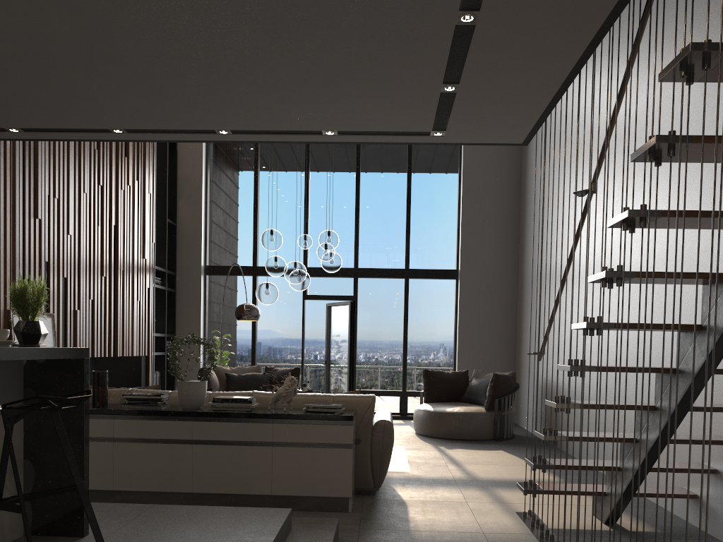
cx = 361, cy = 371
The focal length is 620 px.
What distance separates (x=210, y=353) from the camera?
4.57 m

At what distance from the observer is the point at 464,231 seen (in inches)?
398

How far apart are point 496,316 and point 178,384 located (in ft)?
22.0

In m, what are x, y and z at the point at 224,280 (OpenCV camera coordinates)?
(-2.33, -1.56, 10.56)

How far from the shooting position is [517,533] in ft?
13.1

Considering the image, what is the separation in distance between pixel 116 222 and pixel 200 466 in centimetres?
447

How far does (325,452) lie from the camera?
4.40 m

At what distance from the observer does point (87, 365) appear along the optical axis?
2.96m

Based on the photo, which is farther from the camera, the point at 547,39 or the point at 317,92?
the point at 317,92

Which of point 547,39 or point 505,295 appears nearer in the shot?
point 547,39

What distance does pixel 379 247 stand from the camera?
10443 millimetres

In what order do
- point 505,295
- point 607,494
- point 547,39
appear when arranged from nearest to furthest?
point 547,39, point 607,494, point 505,295

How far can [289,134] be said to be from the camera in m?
4.30

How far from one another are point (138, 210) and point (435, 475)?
5442 millimetres

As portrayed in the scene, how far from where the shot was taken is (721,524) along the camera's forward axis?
3926 millimetres

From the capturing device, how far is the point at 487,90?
3491 mm

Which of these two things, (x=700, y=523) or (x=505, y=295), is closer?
(x=700, y=523)

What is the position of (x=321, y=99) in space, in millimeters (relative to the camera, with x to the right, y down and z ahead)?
(-236, -1614, 3661)

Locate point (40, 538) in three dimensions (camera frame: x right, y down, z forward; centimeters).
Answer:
(-153, 79, 294)

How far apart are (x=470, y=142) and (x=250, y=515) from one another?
2.94 meters

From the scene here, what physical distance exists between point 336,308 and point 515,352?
3.18 meters

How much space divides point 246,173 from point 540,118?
7.47 m

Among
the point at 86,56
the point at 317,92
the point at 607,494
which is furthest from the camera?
the point at 607,494
